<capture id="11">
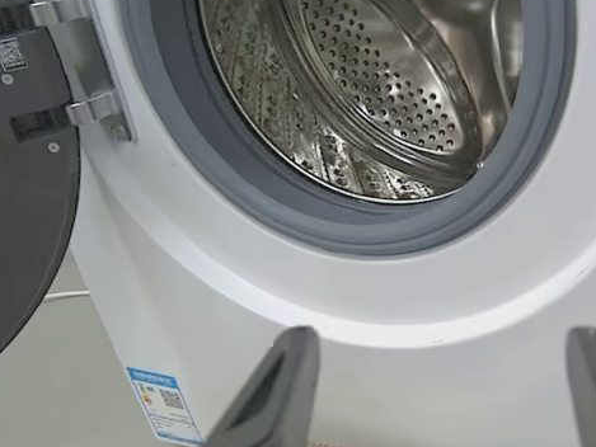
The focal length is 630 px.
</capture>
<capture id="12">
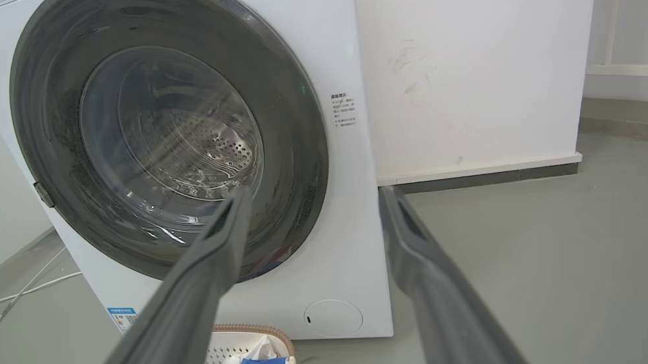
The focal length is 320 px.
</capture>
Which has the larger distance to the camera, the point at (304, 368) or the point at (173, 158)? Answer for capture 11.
point at (173, 158)

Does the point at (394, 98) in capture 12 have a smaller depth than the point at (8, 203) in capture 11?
no

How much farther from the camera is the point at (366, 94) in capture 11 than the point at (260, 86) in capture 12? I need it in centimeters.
46.8

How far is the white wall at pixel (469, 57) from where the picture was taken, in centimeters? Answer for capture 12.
96.1

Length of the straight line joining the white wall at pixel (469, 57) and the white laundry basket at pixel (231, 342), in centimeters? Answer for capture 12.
96.3

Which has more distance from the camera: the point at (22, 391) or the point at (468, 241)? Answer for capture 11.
point at (22, 391)

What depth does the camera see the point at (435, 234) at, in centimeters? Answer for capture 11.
48.2

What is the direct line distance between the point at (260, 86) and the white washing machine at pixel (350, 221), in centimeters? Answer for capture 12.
25.1

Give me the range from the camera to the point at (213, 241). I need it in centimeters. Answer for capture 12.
8.5

